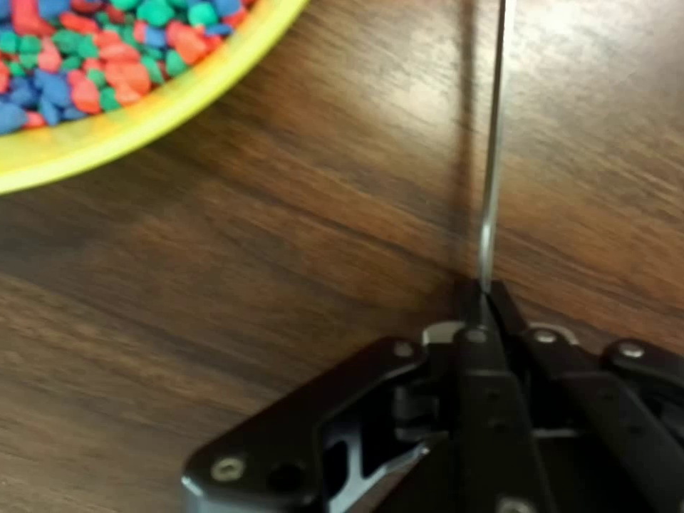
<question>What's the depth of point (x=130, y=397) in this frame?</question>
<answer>Roughly 17 centimetres.</answer>
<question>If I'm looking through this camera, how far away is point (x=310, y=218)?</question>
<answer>It's 17 centimetres away.</answer>
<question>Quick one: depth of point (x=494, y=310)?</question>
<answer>Approximately 14 centimetres.</answer>
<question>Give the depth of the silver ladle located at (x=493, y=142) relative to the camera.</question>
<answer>About 16 centimetres from the camera.</answer>
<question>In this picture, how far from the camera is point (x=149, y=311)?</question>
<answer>I'd say 17 centimetres.</answer>
